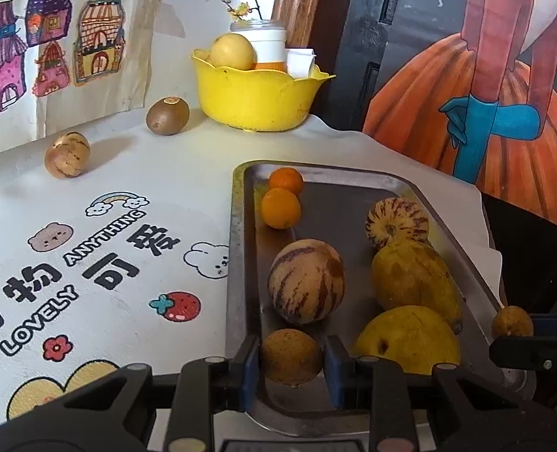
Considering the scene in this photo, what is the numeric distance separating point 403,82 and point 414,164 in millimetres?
302

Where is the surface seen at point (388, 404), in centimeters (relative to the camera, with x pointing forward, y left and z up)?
(7.1, -2.5, -4.1)

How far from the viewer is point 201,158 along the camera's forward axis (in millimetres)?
401

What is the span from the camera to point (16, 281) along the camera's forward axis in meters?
0.191

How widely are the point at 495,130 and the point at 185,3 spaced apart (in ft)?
2.276

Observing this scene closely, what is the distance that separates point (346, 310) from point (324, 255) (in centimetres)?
4.9

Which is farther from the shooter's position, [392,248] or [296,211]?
[296,211]

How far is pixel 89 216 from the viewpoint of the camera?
0.269 metres

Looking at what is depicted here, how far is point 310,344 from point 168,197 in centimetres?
22.3

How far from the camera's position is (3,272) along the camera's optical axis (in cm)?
19.4

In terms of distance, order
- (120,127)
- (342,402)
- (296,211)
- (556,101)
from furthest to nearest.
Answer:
(556,101), (120,127), (296,211), (342,402)

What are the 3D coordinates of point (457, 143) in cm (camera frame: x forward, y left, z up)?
(74.6, -41.6, 20.3)

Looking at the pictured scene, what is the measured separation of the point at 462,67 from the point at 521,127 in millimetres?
200

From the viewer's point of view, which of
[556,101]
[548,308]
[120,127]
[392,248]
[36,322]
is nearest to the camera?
[36,322]

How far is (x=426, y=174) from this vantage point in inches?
20.03

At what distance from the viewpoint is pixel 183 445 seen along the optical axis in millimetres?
57

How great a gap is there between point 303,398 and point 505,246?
2.897 ft

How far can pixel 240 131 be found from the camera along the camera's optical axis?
1.621 feet

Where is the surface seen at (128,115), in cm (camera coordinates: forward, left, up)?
(44.2, 20.5, 15.5)

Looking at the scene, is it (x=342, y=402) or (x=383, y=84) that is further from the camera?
(x=383, y=84)

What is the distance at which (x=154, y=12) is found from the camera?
0.397 metres

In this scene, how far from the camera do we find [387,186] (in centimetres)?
39.9

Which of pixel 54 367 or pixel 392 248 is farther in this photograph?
pixel 392 248
